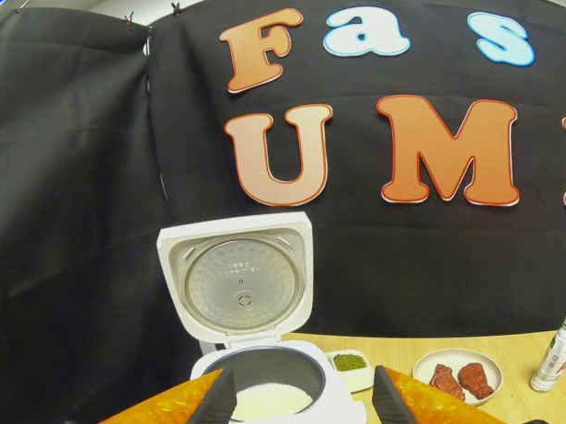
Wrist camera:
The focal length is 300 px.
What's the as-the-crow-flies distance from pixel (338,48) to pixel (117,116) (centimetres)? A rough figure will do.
I get 69 centimetres.
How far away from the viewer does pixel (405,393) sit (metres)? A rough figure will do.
Estimated at 0.10 metres.
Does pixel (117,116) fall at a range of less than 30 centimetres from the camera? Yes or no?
no
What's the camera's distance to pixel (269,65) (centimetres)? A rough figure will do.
Estimated at 77 centimetres.
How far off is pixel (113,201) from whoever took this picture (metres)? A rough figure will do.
Roughly 0.78 metres from the viewpoint.
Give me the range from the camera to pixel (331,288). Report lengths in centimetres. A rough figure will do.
78 centimetres, roughly.
